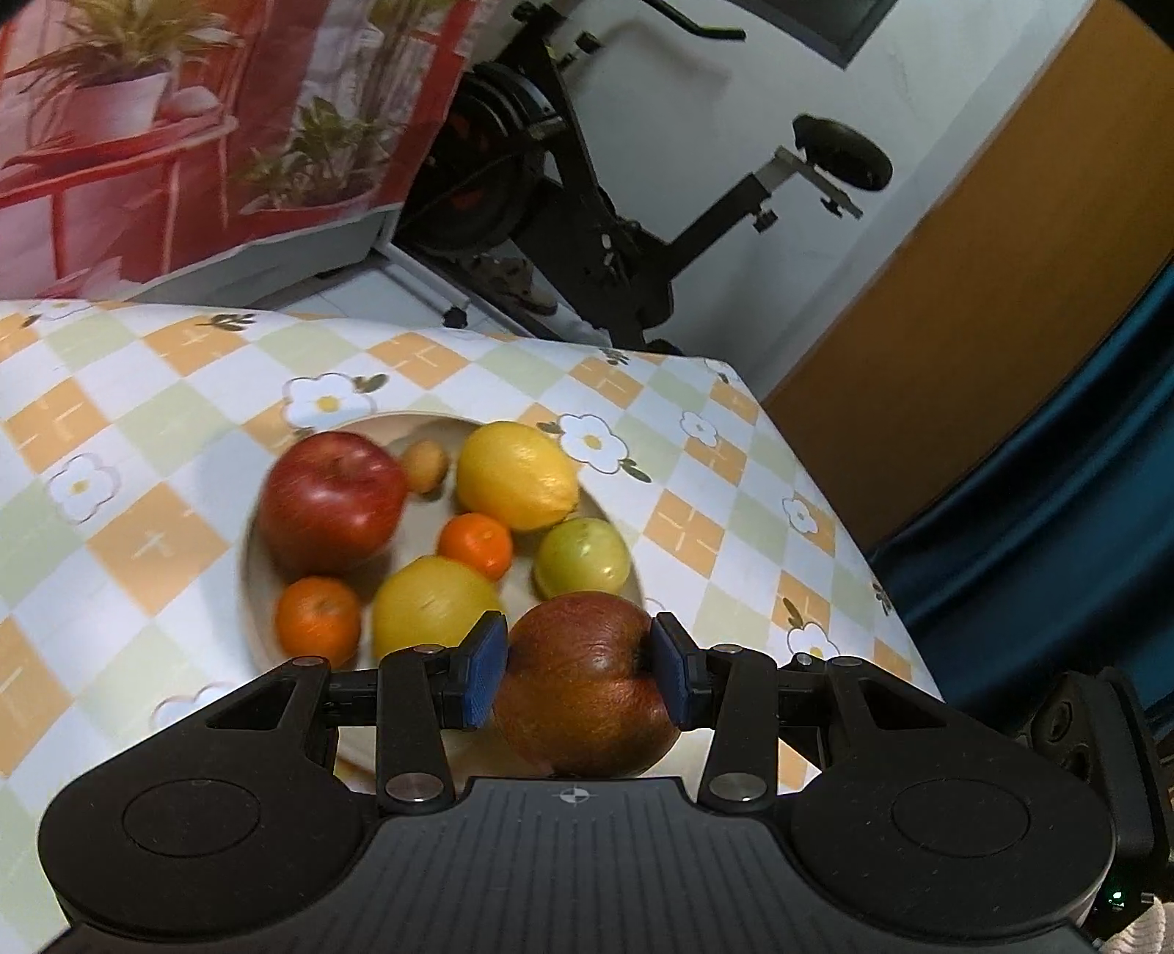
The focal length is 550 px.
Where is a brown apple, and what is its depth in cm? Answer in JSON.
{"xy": [577, 707], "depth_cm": 14.1}
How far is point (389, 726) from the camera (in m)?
0.074
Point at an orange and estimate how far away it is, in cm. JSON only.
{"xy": [320, 614], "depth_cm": 18.8}
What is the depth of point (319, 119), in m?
0.688
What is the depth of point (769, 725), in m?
0.074
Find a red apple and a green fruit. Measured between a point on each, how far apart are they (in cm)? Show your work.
Red apple: at (332, 494), depth ≈ 19.4 cm
Green fruit: at (585, 551), depth ≈ 26.0 cm
Difference across the image ≈ 10.1 cm
Depth difference = 26.0 - 19.4 = 6.6 cm
Distance = sqrt(difference across the image^2 + depth difference^2) = sqrt(10.1^2 + 6.6^2) = 12.1 cm
